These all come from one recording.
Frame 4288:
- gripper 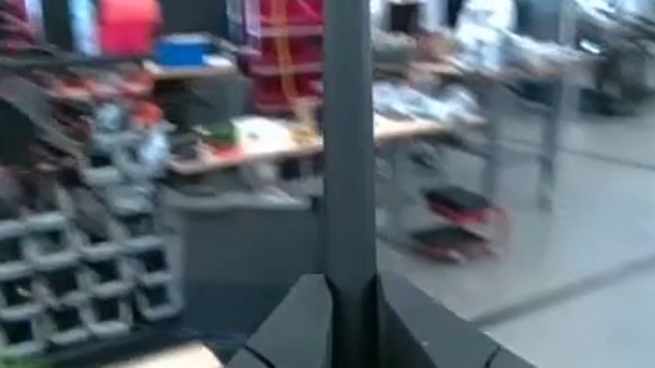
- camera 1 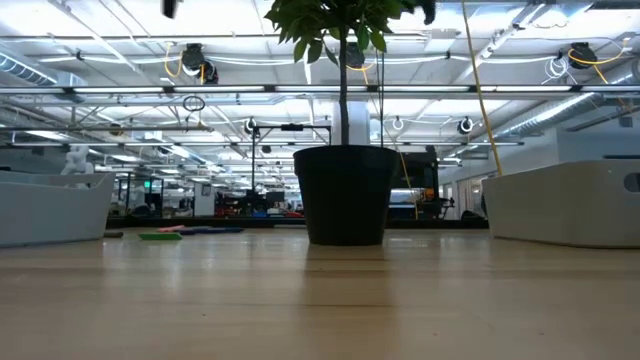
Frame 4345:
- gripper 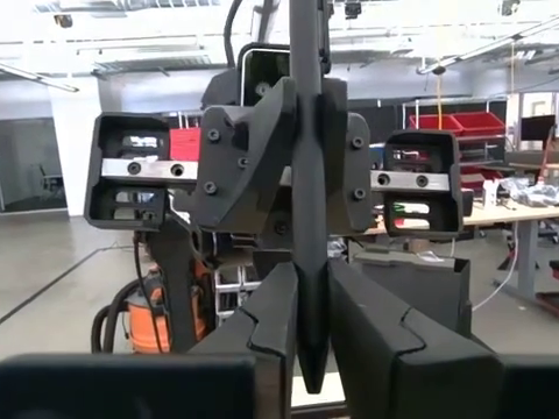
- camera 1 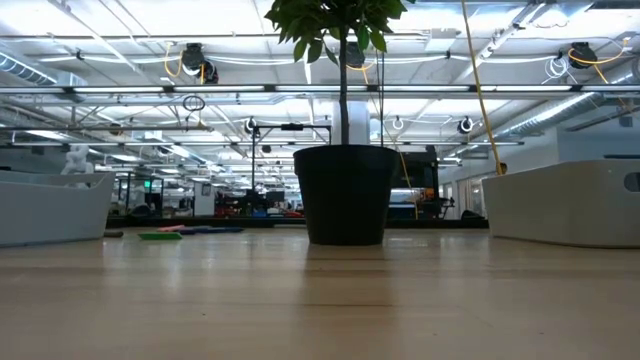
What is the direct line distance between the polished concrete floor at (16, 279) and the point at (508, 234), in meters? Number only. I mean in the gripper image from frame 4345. 5.26
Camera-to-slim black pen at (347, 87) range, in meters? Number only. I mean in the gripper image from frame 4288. 0.11
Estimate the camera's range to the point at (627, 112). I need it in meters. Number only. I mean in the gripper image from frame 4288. 5.77
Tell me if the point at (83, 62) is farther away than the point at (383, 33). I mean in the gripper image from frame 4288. No.
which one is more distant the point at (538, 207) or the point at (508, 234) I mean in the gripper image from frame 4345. point at (508, 234)
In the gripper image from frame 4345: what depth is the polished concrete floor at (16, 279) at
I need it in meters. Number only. 3.81
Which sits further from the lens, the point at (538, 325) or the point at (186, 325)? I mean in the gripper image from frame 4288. point at (538, 325)
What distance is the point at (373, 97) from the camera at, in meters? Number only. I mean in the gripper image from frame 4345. 5.21
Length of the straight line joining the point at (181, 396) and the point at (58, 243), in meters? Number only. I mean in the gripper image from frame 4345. 5.87
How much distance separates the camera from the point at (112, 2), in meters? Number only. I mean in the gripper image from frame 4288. 2.09
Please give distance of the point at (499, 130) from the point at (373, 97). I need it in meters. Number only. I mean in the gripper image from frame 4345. 1.62
